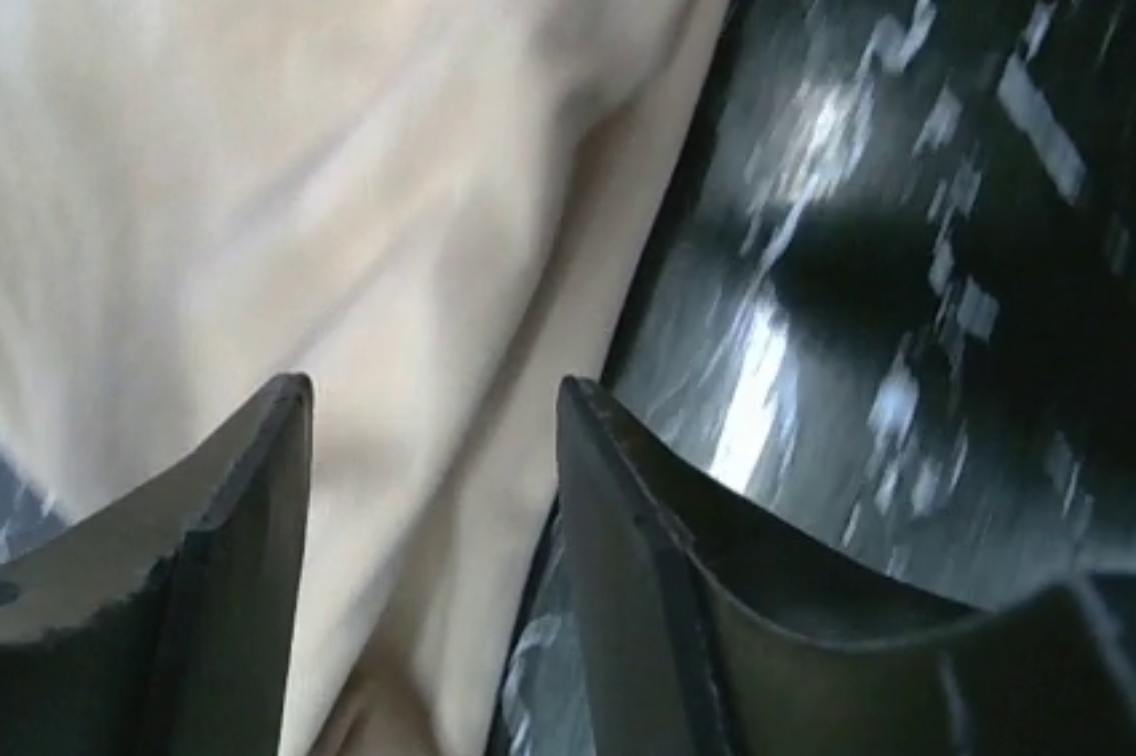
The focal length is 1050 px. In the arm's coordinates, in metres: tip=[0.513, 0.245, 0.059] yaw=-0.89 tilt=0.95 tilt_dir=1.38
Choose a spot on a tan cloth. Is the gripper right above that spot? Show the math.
Tan cloth: pixel (233, 223)
Going straight down, the gripper lands at: (603, 334)
Gap right in the picture ≈ -0.095 m
Gap up in the picture ≈ 0.010 m
Picture right, in the arm's axes = (cos(yaw), sin(yaw)) = (cos(-0.89), sin(-0.89)) = (0.629, -0.777)
Picture up, in the arm's axes = (-sin(yaw), cos(yaw)) = (0.777, 0.629)
Move = gap right · picture right + gap up · picture up = -0.095 · (0.629, -0.777) + 0.010 · (0.777, 0.629) = (-0.052, 0.080) m
Target = tip + move = (0.513, 0.245) + (-0.052, 0.080) = (0.461, 0.325) m
Distance to move = √((-0.052)² + 0.080²) = 0.095 m
Lined up (within 0.02 m)? 0.095 ≥ 0.02, so no
